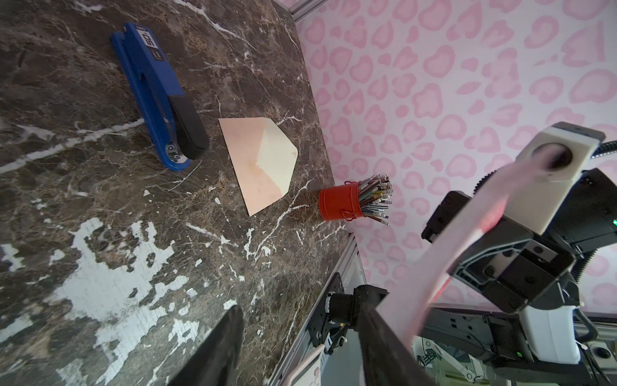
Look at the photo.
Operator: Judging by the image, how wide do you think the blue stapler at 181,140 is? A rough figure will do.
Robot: About 5 centimetres across.
